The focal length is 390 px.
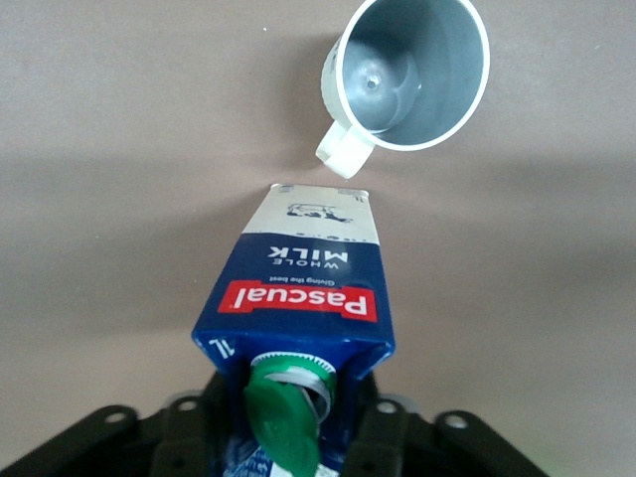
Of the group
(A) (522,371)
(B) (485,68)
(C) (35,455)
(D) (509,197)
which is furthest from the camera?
(A) (522,371)

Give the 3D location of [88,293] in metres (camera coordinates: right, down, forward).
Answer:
(-0.191, 0.042, 0.314)

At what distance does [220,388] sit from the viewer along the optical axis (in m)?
0.13

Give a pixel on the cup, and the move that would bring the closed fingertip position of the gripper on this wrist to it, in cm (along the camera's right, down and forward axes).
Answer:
(412, 76), offset (7.8, -18.5, 11.7)

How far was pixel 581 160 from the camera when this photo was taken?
325 millimetres

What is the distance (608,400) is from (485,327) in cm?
18.5

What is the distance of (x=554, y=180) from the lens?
32.7 cm

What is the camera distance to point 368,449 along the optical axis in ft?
0.29

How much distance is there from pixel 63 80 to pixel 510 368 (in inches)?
17.93

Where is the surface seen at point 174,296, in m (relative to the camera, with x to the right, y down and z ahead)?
(-0.123, 0.045, 0.322)

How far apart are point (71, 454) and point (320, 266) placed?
0.10 metres

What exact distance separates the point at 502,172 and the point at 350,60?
0.510 feet

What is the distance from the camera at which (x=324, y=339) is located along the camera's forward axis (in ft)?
0.39

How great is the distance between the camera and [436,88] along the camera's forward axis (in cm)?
25.5

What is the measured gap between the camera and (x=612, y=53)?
300mm

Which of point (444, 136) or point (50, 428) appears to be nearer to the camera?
point (444, 136)

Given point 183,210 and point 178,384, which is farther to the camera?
point 178,384

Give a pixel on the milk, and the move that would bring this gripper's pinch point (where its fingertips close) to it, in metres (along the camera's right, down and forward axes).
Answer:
(303, 297), offset (0.004, -0.043, -0.028)

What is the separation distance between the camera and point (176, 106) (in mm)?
278
